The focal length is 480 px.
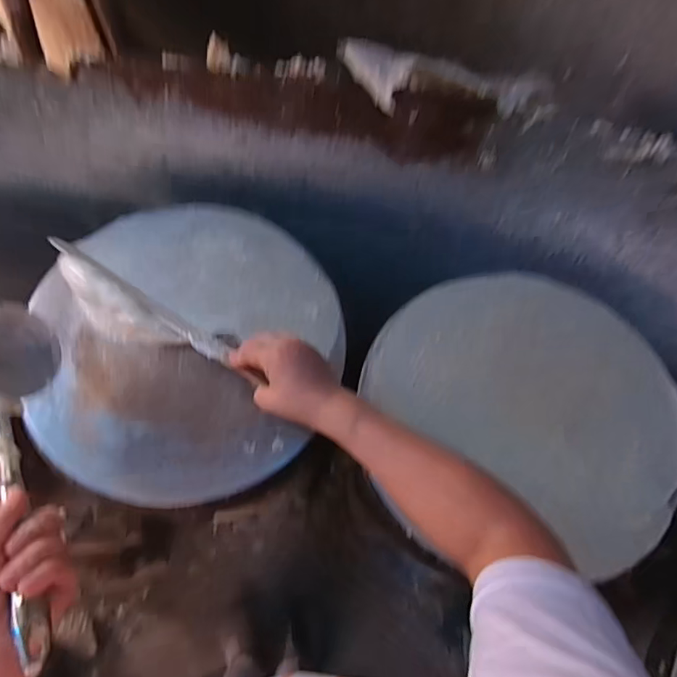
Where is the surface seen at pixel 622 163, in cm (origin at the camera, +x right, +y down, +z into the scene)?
(32.9, -19.6, 59.5)

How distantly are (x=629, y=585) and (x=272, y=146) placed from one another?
732 millimetres

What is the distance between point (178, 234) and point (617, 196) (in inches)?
21.79

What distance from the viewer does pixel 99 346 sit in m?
0.548

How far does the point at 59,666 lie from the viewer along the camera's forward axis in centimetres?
104.4

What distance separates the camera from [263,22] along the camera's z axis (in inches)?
39.74

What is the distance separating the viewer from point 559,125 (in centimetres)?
58.7

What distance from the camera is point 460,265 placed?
80.0 cm

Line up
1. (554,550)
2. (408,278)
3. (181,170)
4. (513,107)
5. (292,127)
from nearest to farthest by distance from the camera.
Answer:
1. (554,550)
2. (513,107)
3. (292,127)
4. (181,170)
5. (408,278)

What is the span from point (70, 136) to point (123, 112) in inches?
3.73

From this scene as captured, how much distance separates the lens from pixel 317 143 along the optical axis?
2.198 feet

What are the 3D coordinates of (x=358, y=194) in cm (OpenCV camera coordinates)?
(2.8, -20.5, 74.1)

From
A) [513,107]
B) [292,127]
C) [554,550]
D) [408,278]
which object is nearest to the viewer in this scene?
[554,550]

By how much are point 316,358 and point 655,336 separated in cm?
58.1

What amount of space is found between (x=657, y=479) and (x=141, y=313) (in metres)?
0.610

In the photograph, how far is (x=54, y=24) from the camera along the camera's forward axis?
877 millimetres

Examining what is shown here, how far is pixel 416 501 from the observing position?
385 millimetres

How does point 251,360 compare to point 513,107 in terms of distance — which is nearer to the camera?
point 251,360

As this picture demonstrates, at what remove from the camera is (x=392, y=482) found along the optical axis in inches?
15.72

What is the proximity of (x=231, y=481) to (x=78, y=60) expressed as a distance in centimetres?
50.4

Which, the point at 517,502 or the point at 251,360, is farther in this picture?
the point at 251,360

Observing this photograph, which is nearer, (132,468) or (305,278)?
(132,468)

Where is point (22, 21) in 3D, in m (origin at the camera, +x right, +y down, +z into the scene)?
(-0.408, -0.400, 0.667)
